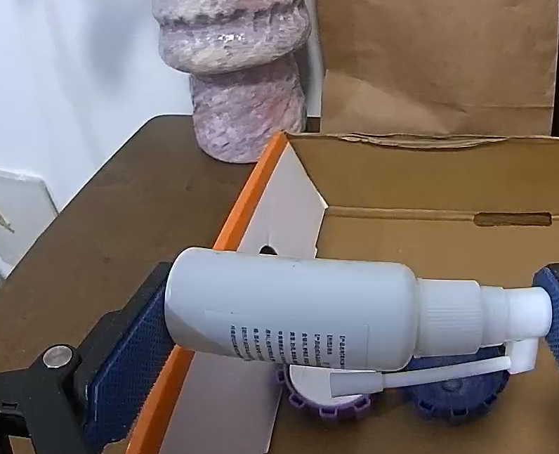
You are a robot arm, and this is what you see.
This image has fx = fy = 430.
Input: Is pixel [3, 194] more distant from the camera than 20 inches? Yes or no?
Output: yes
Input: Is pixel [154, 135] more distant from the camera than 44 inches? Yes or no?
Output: no
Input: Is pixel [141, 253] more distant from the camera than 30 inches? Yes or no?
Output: no
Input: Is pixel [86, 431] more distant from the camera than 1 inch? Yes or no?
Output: yes
